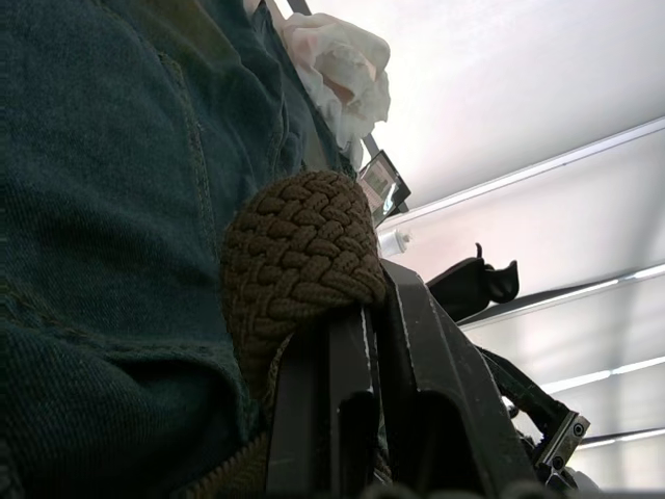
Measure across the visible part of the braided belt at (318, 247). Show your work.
Actual size: about 4.2 cm
Edges: (233, 337), (365, 199)
Size in the image = sqrt((365 - 233)^2 + (337 - 199)^2) = 191 px
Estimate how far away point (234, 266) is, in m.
0.081
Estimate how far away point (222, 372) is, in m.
0.142
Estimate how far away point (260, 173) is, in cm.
28.8
